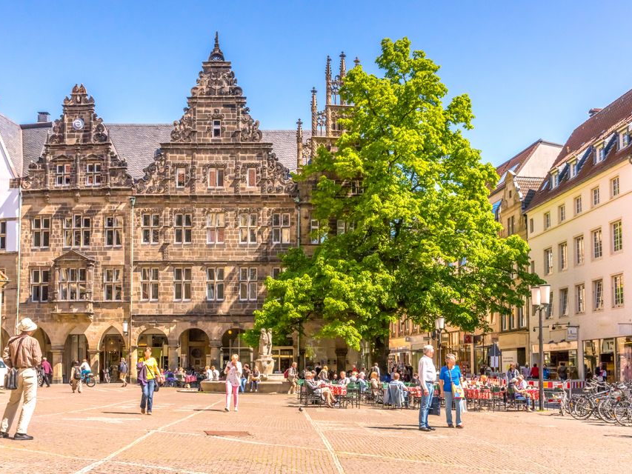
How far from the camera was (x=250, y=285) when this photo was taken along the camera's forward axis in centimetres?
5525

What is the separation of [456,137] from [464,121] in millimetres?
888

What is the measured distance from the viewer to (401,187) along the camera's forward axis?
41.4 m

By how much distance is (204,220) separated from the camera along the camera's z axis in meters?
55.6

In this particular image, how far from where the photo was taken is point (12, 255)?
56.6 m

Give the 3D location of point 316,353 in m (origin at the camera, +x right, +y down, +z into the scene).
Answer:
(0.00, 6.78, 55.53)

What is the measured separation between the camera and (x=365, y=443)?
17.7 m

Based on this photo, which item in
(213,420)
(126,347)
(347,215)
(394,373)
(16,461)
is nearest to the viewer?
(16,461)

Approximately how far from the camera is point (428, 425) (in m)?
21.8

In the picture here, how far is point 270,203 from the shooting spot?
2190 inches

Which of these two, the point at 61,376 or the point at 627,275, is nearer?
the point at 627,275

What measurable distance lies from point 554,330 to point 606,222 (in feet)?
26.9

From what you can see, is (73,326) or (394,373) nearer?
(394,373)

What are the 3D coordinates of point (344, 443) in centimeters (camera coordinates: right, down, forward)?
(53, 380, 1759)

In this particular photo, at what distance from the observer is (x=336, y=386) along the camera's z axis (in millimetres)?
33589

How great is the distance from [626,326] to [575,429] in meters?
20.2

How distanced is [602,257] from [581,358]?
560cm

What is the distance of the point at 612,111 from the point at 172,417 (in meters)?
36.0

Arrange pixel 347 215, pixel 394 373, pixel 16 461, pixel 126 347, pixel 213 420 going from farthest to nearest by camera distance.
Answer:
pixel 126 347
pixel 347 215
pixel 394 373
pixel 213 420
pixel 16 461

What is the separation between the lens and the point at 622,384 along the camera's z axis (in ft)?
86.3

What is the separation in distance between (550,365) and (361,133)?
1777 cm

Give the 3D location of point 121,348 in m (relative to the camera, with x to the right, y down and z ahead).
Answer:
(-11.69, 6.72, 57.63)

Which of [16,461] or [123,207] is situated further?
[123,207]
